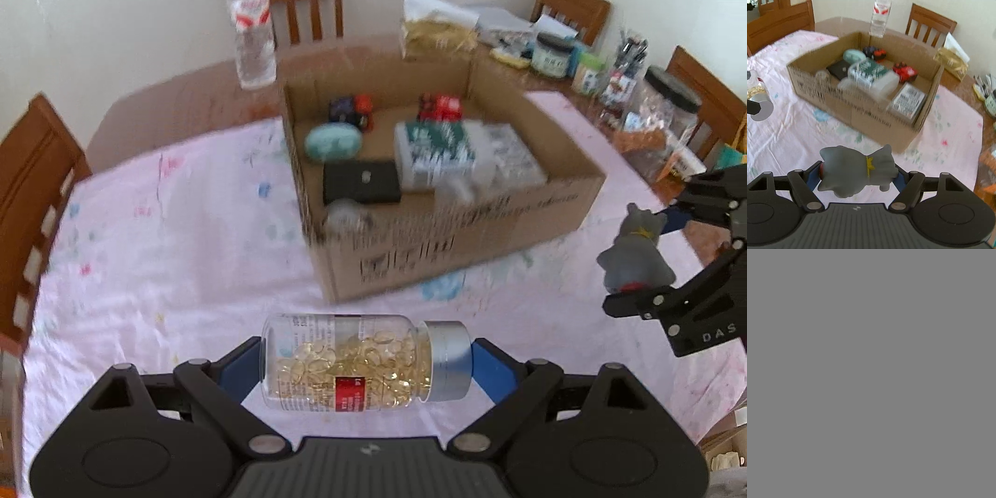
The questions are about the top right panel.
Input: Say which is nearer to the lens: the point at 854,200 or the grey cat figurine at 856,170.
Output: The point at 854,200 and the grey cat figurine at 856,170 differ in depth, and the closer of them is the grey cat figurine at 856,170.
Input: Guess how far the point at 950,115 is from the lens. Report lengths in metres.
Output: From where the picture was taken, the point at 950,115 is about 0.313m away.
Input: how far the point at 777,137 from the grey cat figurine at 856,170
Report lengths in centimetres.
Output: A straight line from the point at 777,137 to the grey cat figurine at 856,170 would be 18.9cm long.
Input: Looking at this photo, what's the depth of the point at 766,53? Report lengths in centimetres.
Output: The distance between the lens and the point at 766,53 is 35.2cm.
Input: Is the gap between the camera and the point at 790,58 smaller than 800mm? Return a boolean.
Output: true
